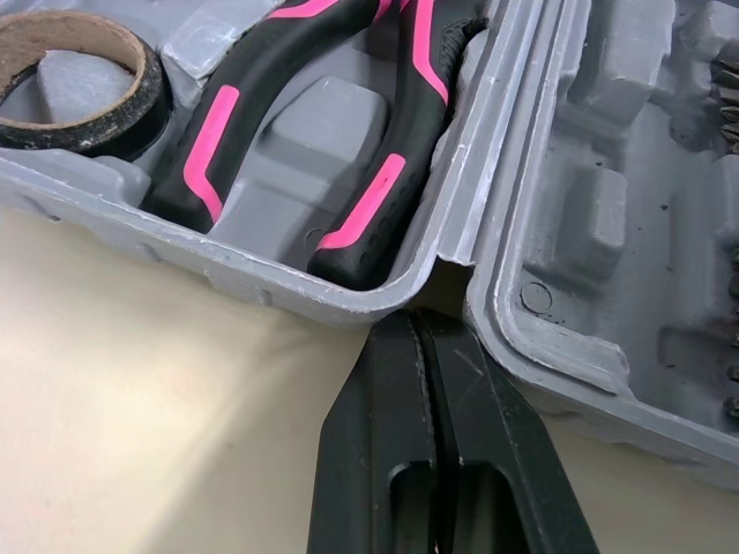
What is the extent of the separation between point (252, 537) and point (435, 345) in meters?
0.051

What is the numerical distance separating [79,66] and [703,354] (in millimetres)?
157

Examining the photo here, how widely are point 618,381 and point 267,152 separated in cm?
8.7

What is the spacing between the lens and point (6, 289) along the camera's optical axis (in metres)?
0.097

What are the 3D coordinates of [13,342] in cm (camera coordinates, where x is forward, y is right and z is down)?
(9.3, -7.6, 1.4)

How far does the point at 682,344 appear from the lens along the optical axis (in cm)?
10.4

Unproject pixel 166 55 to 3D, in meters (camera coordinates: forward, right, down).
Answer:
(0.099, -0.046, -0.049)

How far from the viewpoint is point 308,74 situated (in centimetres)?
11.7

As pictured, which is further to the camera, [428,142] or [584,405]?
[428,142]

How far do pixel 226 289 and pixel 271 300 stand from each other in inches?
0.43

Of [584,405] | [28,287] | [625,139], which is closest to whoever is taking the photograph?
[584,405]

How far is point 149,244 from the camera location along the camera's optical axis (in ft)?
0.274

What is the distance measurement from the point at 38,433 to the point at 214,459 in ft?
0.113

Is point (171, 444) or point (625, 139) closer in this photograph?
point (171, 444)

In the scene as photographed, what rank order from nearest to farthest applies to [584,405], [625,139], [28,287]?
[584,405] → [28,287] → [625,139]

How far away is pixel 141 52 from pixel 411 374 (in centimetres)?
9.1

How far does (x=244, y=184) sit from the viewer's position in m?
0.105

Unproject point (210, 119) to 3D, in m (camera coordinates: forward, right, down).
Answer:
(0.092, -0.033, -0.032)

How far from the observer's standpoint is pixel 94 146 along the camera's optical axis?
0.291 ft

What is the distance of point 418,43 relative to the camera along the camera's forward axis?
0.112 metres

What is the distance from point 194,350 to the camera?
9.7cm

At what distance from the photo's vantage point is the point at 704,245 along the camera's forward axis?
0.112 meters
